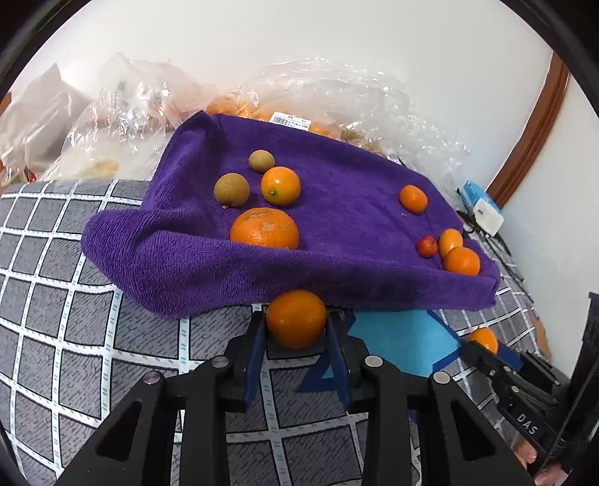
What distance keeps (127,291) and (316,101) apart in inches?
14.27

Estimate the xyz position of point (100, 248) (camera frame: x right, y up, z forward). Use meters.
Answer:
(-0.089, 0.005, 0.077)

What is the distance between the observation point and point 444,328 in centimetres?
16.9

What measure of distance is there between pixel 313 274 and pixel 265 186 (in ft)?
0.298

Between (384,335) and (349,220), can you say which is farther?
(349,220)

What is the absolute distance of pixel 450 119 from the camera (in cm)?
35.9

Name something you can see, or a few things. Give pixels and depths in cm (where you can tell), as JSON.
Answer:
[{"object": "grey checked cloth", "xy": [75, 329]}, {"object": "purple towel", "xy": [337, 209], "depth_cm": 21.6}, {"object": "little red fruit", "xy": [426, 246], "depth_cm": 20.7}]

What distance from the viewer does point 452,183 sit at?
0.481 m

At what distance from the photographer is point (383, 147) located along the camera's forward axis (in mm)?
313

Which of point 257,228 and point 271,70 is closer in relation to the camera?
point 257,228

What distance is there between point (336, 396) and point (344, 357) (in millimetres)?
48

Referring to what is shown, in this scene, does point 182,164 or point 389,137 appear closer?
point 182,164

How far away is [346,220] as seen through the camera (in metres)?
0.210

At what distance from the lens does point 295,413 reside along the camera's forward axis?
0.100m

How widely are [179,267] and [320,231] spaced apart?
120 mm

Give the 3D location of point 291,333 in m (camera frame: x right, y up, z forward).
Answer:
(-0.002, -0.035, 0.106)

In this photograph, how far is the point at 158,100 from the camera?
0.614 ft

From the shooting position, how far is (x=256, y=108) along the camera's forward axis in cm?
28.1
